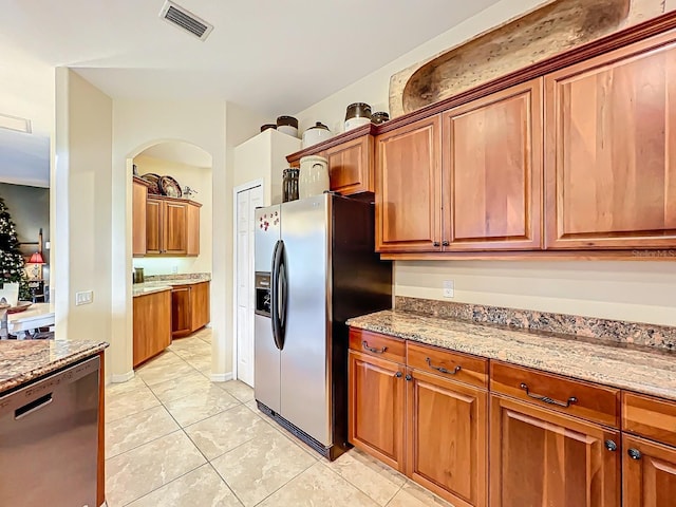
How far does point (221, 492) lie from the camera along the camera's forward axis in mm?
1767

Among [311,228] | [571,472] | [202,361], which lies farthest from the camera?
[202,361]

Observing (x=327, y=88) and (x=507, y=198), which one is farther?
(x=327, y=88)

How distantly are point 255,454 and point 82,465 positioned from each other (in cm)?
101

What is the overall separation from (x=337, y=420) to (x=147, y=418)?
1706mm

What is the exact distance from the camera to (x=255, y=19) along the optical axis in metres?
2.14

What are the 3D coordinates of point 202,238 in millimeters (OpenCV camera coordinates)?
(-2574, -290, 5688)

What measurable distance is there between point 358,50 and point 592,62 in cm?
169

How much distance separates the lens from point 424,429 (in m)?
1.70

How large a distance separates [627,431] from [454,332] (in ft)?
2.61

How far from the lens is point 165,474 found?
1908 millimetres

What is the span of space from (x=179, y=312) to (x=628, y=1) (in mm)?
5785

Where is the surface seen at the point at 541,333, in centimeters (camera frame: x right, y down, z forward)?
(119, 47, 175)

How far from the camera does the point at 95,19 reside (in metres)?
2.11

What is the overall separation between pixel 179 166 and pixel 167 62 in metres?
3.20

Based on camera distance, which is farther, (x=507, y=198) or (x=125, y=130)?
(x=125, y=130)

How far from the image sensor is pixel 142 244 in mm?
4223

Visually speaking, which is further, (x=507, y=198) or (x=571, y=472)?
(x=507, y=198)

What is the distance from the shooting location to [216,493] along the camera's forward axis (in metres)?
1.76

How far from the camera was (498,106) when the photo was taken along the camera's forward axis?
5.59 ft

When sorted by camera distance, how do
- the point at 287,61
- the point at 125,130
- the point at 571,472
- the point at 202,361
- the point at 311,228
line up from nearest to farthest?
the point at 571,472 < the point at 311,228 < the point at 287,61 < the point at 125,130 < the point at 202,361

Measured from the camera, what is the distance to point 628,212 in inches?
52.4

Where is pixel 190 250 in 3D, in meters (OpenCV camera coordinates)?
(-2.65, -0.05, 5.39)
